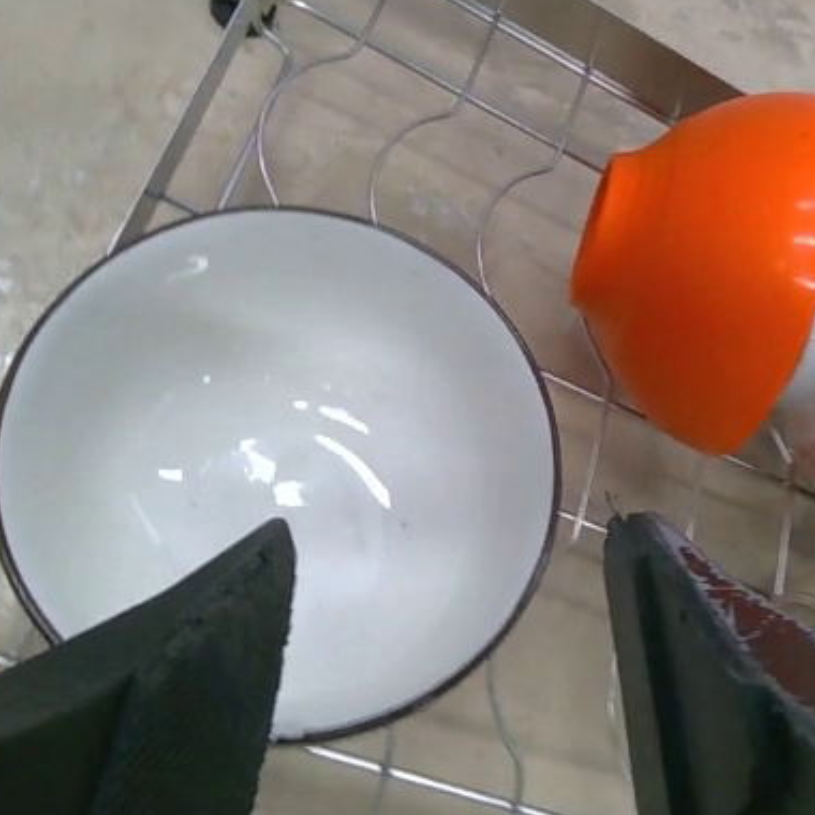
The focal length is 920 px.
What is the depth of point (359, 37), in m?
0.354
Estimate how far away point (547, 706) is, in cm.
30.5
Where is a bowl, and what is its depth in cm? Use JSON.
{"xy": [271, 369], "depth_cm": 20.8}
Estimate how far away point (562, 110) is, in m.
0.389
